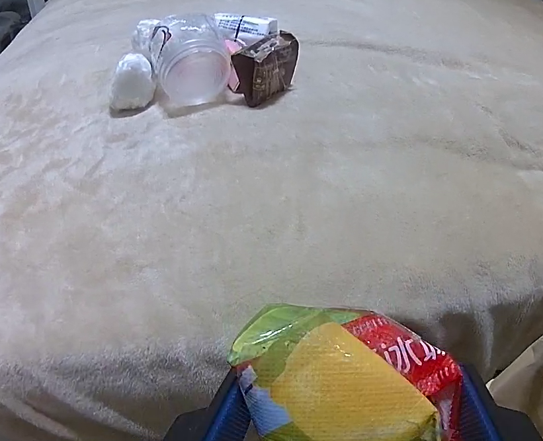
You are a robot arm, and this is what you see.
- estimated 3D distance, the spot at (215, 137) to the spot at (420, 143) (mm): 168
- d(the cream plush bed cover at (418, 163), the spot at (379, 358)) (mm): 239
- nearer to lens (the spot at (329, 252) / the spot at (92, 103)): spot at (329, 252)
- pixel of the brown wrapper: (267, 67)
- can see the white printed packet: Yes
